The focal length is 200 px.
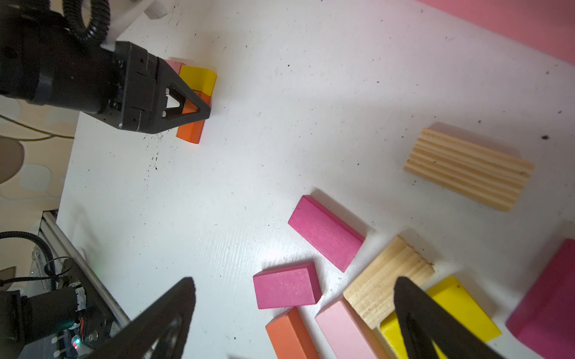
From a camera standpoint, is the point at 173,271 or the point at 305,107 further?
the point at 173,271

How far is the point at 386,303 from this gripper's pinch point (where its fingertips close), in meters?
0.09

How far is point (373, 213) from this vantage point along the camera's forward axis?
0.16 meters

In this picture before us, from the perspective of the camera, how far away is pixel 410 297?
0.282 ft

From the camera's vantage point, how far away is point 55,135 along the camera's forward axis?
51.0cm

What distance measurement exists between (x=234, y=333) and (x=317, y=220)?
0.15 m

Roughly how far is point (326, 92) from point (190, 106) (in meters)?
0.17

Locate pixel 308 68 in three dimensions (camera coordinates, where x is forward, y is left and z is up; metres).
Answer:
(0.202, -0.018, 0.101)

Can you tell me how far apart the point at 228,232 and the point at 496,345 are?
228mm

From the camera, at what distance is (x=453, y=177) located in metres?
0.13

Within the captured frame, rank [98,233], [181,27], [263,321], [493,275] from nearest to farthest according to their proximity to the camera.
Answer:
1. [493,275]
2. [263,321]
3. [181,27]
4. [98,233]

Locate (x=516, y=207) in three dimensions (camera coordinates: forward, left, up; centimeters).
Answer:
(12.8, -14.4, -1.8)

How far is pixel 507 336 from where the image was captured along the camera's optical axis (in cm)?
12.4

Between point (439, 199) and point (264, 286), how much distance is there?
15.8 cm

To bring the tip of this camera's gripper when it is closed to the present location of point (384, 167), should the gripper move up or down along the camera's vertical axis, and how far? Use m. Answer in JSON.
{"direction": "up", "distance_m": 0.057}

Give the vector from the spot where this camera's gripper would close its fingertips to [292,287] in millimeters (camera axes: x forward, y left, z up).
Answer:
(79, -1, -38)

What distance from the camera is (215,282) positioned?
9.00 inches

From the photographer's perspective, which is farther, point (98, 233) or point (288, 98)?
point (98, 233)

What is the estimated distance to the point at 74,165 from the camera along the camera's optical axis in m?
0.45

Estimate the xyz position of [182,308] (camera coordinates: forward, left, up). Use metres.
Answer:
(0.087, 0.047, -0.053)

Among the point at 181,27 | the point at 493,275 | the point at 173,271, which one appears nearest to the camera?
the point at 493,275

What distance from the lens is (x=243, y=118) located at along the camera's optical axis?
23.3 centimetres

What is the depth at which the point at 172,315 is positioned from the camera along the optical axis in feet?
0.27

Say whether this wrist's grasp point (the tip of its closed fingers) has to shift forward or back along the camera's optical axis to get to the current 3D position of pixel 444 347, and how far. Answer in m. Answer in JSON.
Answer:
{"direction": "back", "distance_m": 0.028}

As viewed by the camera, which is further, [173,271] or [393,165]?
[173,271]

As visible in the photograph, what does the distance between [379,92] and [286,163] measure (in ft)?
0.33

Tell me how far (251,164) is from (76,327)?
45.4 centimetres
